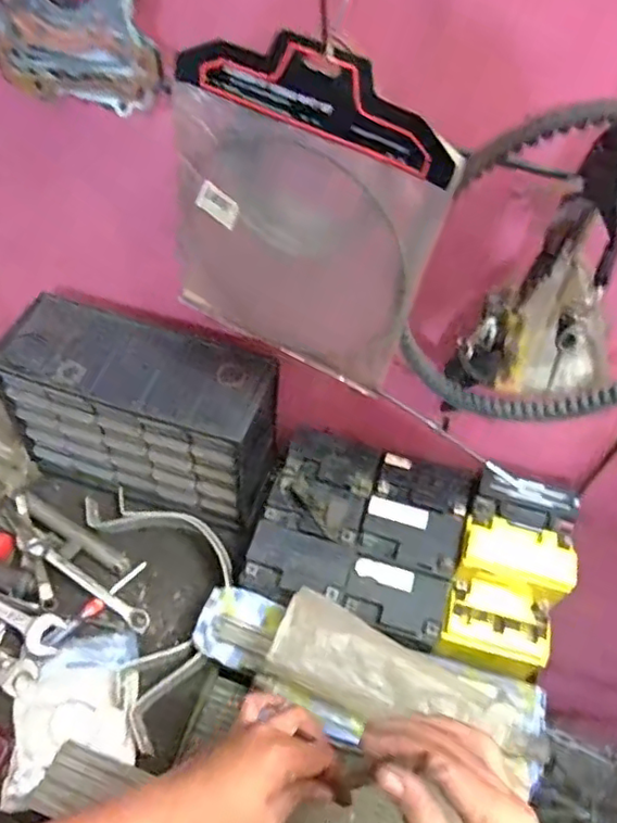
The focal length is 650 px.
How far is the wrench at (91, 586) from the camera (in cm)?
75.0
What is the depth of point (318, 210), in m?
0.49
